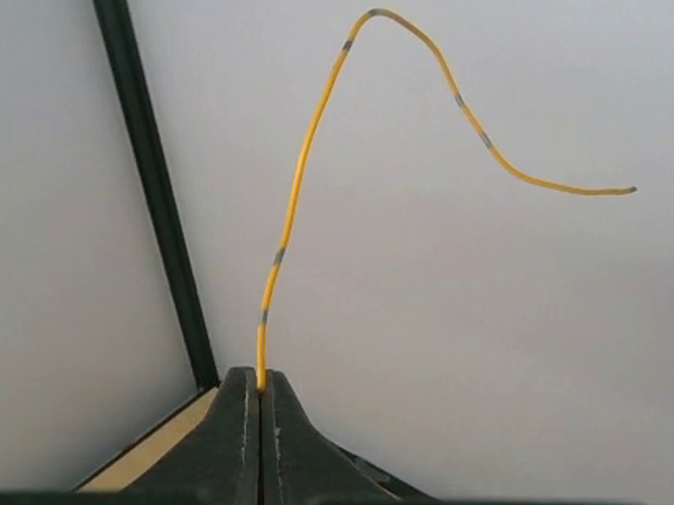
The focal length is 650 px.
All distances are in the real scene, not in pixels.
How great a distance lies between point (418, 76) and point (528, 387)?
0.30 meters

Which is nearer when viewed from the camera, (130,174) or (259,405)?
(259,405)

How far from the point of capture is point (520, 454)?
2.155 feet

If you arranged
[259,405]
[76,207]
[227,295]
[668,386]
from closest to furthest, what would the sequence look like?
[259,405] → [668,386] → [76,207] → [227,295]

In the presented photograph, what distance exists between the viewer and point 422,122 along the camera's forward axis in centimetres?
54.2

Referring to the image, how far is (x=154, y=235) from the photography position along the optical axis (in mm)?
870

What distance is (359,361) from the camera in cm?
75.4

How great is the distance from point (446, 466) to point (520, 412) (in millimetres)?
159

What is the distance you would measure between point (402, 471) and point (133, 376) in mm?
411

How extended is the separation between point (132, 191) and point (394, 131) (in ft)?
1.34

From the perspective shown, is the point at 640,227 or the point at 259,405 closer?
the point at 259,405

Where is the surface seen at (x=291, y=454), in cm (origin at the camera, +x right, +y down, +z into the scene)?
(-0.6, 2.9, 8.9)

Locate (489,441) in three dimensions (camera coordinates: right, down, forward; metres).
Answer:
(0.164, 0.202, 0.678)

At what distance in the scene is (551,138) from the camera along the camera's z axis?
18.87 inches

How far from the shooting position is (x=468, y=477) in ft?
2.40

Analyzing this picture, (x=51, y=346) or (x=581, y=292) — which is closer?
(x=581, y=292)

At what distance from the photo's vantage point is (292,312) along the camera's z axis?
31.28 inches

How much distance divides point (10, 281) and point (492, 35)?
586mm

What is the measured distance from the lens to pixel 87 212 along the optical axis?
2.560 ft

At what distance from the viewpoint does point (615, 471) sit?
588 mm

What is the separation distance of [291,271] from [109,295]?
27.0 centimetres

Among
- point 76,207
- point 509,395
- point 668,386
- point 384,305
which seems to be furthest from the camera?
point 76,207

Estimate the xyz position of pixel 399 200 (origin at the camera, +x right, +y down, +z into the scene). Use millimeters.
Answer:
(57, -47, 596)
